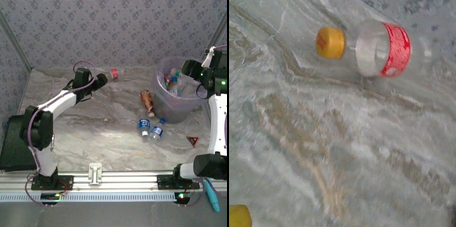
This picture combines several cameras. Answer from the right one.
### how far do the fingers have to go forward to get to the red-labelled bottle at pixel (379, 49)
19.8 centimeters

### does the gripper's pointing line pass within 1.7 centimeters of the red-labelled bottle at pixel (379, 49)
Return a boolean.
False

